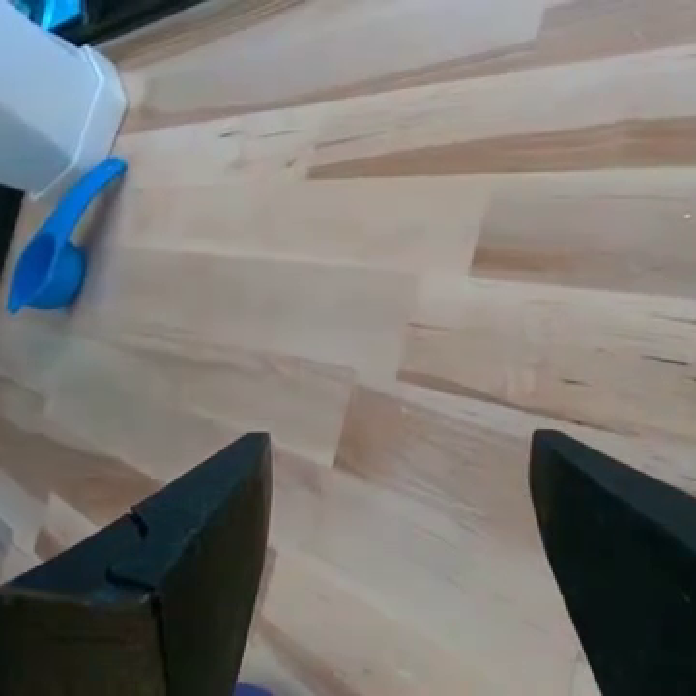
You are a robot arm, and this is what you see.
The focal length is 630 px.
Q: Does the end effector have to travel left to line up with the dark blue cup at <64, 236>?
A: yes
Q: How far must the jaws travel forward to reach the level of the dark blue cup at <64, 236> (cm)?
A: The fingertips would draw even with the dark blue cup at <64, 236> after a forward move of 36.6 cm.
